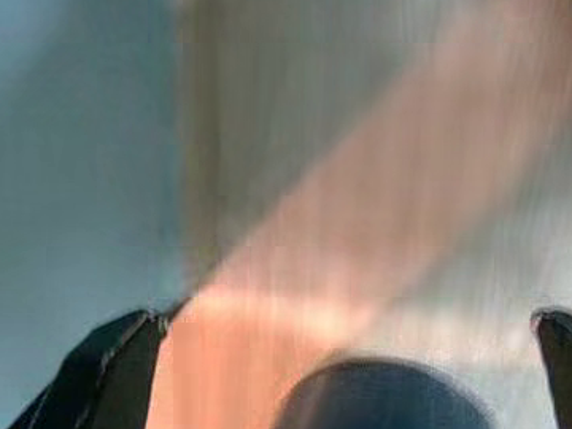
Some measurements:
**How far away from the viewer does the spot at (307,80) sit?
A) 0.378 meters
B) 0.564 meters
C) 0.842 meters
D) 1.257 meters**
B

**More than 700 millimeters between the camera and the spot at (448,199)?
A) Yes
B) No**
B

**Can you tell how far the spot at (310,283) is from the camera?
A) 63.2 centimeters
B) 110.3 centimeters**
A

